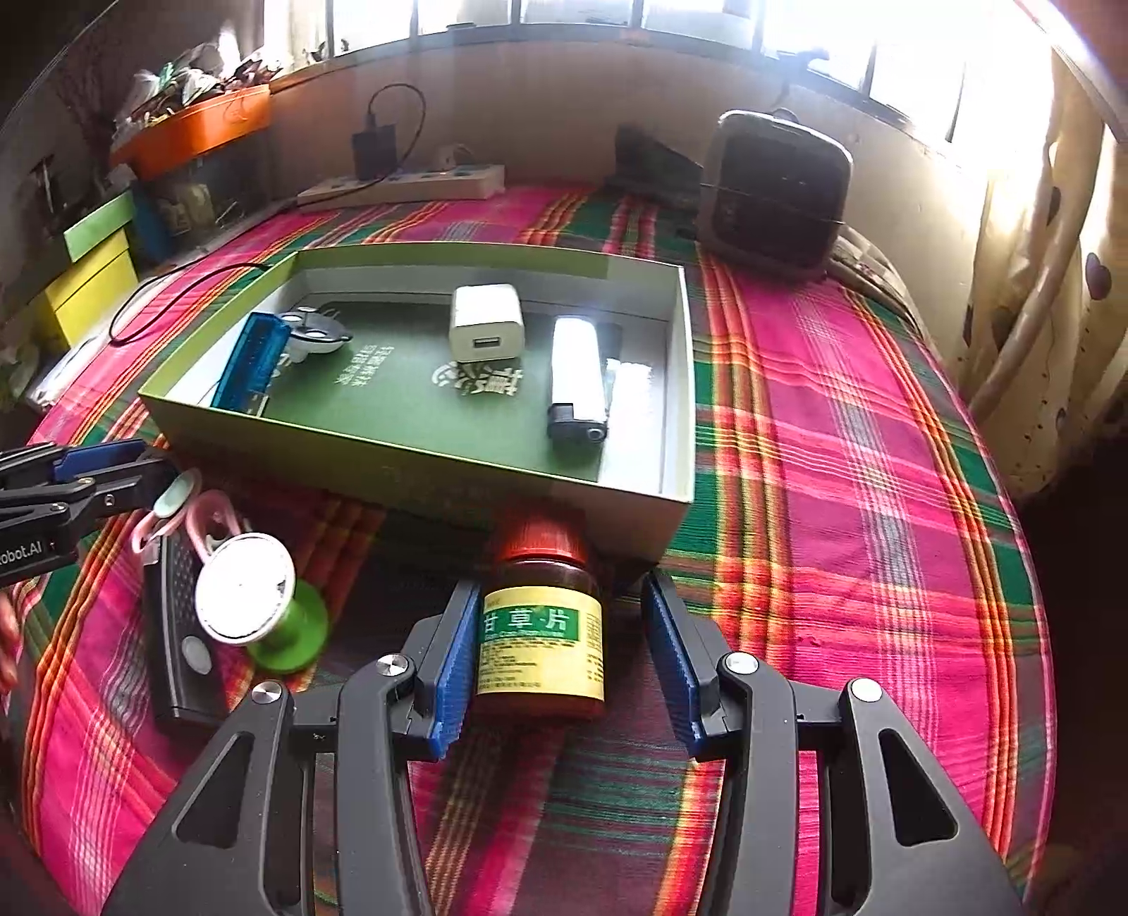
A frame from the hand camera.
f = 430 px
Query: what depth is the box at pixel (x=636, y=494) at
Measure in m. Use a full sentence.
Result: The camera is separated from the box at pixel (x=636, y=494) by 0.111 m.
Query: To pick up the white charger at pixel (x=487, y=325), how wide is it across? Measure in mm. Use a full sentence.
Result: A grasp on the white charger at pixel (x=487, y=325) requires a jaw opening of about 32 mm.
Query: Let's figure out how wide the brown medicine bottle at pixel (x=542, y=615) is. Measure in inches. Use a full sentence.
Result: The real width of the brown medicine bottle at pixel (x=542, y=615) is roughly 1.1 in.
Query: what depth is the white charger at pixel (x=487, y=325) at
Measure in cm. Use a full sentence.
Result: The distance from the camera to the white charger at pixel (x=487, y=325) is 18.1 cm.
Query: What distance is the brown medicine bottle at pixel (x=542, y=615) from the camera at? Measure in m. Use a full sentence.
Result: The brown medicine bottle at pixel (x=542, y=615) appears at a camera distance of 0.095 m.
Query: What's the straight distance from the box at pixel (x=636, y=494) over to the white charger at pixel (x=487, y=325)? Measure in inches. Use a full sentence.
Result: Measured in 3D, the distance from the box at pixel (x=636, y=494) to the white charger at pixel (x=487, y=325) is 4.4 in.
